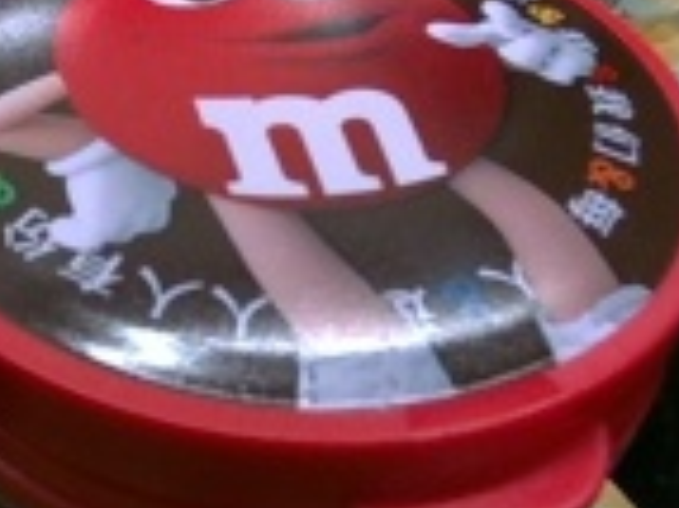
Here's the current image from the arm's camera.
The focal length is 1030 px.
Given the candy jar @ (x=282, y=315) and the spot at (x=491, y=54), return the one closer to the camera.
The candy jar @ (x=282, y=315)

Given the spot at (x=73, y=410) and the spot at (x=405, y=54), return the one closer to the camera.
The spot at (x=73, y=410)

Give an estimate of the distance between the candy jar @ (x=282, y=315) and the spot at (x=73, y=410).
Roughly 1.3 centimeters

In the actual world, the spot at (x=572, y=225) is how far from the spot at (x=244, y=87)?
Roughly 2.3 centimeters

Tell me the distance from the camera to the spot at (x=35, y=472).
Roughly 5.9 centimeters

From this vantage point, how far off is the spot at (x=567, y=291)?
Roughly 6.5 centimeters

